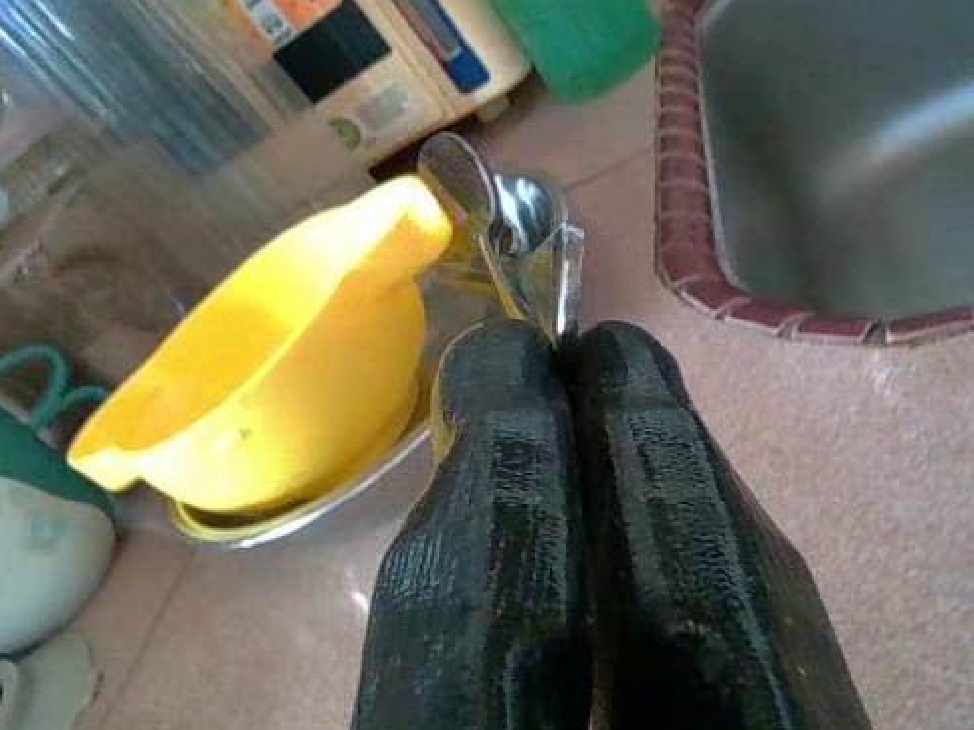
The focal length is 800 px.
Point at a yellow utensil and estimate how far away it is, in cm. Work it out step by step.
Location: (286, 378)
Endpoints: (171, 496), (448, 219)
Span in the image = √((448 − 171)² + (496 − 219)²) = 392 px
Real span ≈ 10.9 cm
Depth = focal length × real span ÷ span in the image = 800 × 10.9 ÷ 392 = 22.2 cm
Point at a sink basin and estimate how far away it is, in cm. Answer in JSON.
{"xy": [901, 58], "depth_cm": 41.3}
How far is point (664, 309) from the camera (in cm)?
21.7
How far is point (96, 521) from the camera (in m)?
0.305
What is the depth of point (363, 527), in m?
0.224
